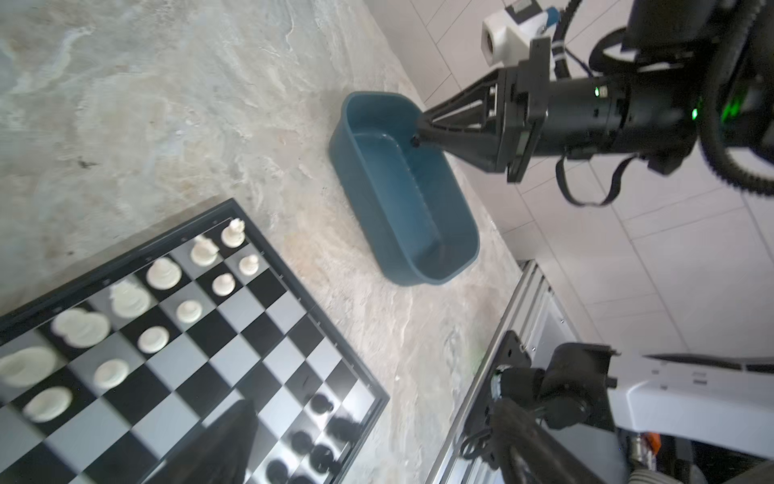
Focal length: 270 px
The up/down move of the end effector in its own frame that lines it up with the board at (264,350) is 86 mm down.
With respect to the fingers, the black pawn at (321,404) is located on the left.
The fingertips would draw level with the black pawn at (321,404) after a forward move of 107 mm.
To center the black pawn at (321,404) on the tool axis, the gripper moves 47 mm to the left and 138 mm down.
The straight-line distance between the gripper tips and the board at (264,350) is 173 mm.
